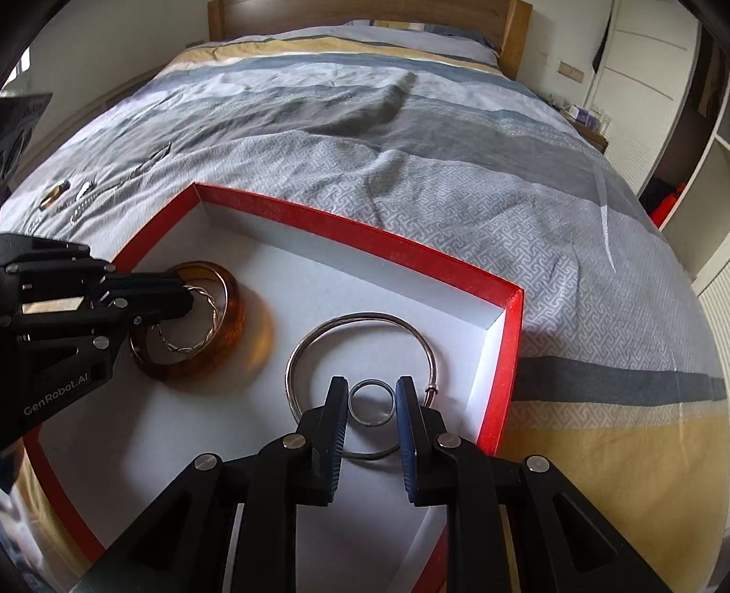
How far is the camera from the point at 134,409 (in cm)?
10.8

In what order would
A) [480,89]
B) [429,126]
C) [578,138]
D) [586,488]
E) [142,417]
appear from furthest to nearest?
1. [480,89]
2. [578,138]
3. [429,126]
4. [142,417]
5. [586,488]

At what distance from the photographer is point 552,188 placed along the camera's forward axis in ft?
0.72

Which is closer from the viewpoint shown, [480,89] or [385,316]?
[385,316]

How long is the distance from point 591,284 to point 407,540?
7.14 inches

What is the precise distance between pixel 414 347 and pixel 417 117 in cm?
30.0

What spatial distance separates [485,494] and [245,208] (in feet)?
0.56

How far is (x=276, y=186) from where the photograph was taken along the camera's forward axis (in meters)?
0.20

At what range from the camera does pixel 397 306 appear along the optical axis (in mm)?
144

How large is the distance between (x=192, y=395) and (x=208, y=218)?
118mm

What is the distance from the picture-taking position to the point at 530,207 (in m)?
0.19

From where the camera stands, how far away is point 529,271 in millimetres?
154

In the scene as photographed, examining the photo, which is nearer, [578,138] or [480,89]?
[578,138]

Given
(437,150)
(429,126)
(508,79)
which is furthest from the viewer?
(508,79)

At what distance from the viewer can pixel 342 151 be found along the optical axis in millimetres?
222

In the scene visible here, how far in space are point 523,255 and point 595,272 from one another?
0.06 meters

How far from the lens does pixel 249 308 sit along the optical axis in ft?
0.47

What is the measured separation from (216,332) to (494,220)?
0.599 ft

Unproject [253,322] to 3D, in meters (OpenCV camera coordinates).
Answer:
(-0.057, 0.013, 0.139)

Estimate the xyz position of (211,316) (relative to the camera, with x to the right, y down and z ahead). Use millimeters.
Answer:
(-82, 10, 141)

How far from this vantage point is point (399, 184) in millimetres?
201

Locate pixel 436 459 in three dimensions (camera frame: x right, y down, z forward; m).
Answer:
(0.019, 0.044, 0.069)

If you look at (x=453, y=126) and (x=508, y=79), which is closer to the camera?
(x=453, y=126)
